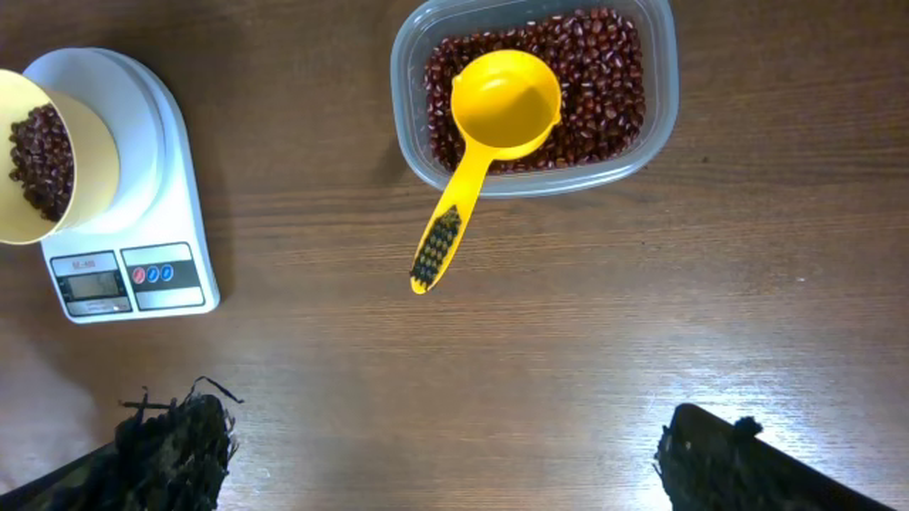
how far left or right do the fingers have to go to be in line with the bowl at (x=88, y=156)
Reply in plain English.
In the left-right direction, the bowl at (x=88, y=156) is displaced from the claw by 0.255 metres left.
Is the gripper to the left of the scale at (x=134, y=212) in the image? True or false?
False
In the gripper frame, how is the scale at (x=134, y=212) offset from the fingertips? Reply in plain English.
In the gripper's own frame, the offset from the fingertips to the scale at (x=134, y=212) is 0.254 metres left, 0.049 metres down and 0.272 metres forward.
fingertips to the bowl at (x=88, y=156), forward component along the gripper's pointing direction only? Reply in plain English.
Ignoring sideways offset, the bowl at (x=88, y=156) is ahead of the fingertips along the approach axis by 0.245 metres.
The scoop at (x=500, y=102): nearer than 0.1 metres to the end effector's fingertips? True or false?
False
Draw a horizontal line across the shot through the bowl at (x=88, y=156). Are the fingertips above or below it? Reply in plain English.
In the shot, the fingertips are below the bowl at (x=88, y=156).
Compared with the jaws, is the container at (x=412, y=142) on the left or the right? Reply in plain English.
To grasp the container at (x=412, y=142), the jaws have to slide left.
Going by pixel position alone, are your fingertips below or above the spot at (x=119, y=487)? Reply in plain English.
In the picture, the fingertips are above the spot at (x=119, y=487).
